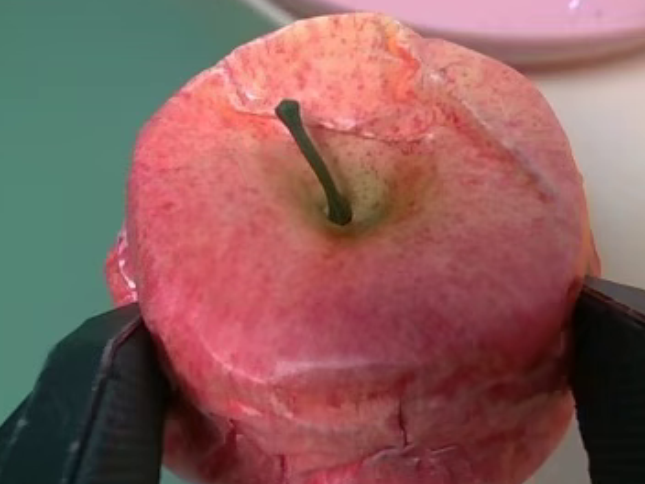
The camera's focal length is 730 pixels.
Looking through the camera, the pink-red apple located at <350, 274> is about 0.082 m away.
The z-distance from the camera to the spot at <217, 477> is 0.090 m.
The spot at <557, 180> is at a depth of 0.093 m.
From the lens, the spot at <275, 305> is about 0.080 m away.
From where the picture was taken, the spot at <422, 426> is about 0.082 m away.
